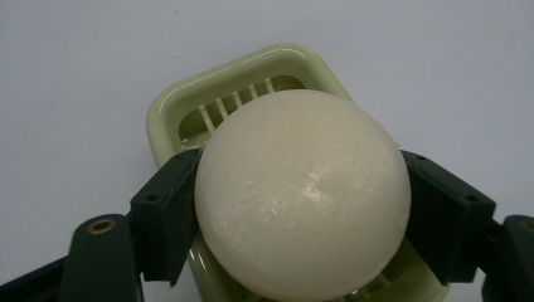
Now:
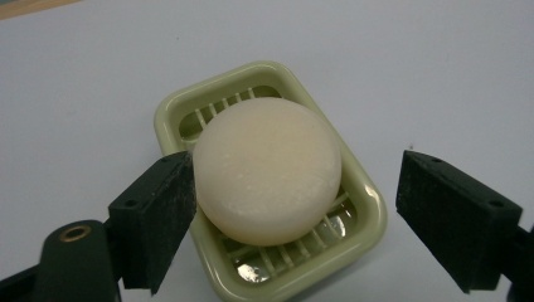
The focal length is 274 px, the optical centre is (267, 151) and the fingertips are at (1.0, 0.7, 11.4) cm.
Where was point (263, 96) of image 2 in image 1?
[285, 88]
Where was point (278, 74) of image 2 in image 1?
[303, 61]
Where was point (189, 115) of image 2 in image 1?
[192, 113]
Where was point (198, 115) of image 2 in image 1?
[203, 113]
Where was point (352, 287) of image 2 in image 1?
out of view
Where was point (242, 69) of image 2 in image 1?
[257, 55]
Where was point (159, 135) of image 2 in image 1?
[151, 137]
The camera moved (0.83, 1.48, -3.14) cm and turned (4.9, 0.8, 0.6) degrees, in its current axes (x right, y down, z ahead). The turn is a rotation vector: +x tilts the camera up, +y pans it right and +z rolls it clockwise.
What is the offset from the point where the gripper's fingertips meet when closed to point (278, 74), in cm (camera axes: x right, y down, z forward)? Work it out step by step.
Same point in image 1: (303, 61)
Lens distortion: small
Without the rotation = (303, 61) rotated by (-4.9, -0.8, -0.6) degrees = (298, 86)
Disparity in x = 298 − 278 = 20 px
Pixels from centre = 298 − 267 = 31 px
Depth = (focal length × move right − pixels from centre × move ahead) / disparity = (274 × 0.83 − 31 × (-3.14)) / 20 = (227.42 − (-97.34)) / 20 = 324.76 / 20 = 16.2 cm
Right of the camera = (x − centre x) × depth / focal length = (278 − 267) × 16.2 / 274 = 0.7 cm
Down from the camera = (y − centre y) × depth / focal length = (74 − 151) × 16.2 / 274 = -4.6 cm
Offset = (right, down, depth) − fingertips = (0.7, -4.6, 16.2) − (1.0, 0.7, 11.4) = (-0.3, -5.3, 4.8) cm
If I closed now, would that point be between the fingertips? no
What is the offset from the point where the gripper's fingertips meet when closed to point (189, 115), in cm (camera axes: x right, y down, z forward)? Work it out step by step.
Same point in image 1: (192, 113)
Lens distortion: small
Without the rotation = (192, 113) rotated by (-4.9, -0.8, -0.6) degrees = (188, 137)
Disparity in y = 137 − 115 = 22 px
Pixels from centre = 137 − 151 = -14 px
Depth = (focal length × move down − pixels from centre × move ahead) / disparity = (274 × 1.48 − (-14) × (-3.14)) / 22 = (405.52 − 43.96) / 22 = 361.56 / 22 = 16.4 cm
Right of the camera = (x − centre x) × depth / focal length = (189 − 267) × 16.4 / 274 = -4.7 cm
Down from the camera = (y − centre y) × depth / focal length = (115 − 151) × 16.4 / 274 = -2.2 cm
Offset = (right, down, depth) − fingertips = (-4.7, -2.2, 16.4) − (1.0, 0.7, 11.4) = (-5.7, -2.9, 5.0) cm
If I closed now, would that point be between the fingertips? no
